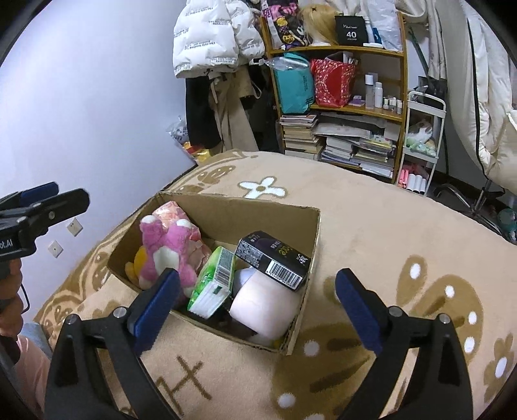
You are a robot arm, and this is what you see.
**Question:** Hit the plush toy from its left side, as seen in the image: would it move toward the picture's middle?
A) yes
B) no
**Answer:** A)

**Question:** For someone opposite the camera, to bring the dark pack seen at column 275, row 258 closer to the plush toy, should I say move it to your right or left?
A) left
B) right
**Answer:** B)

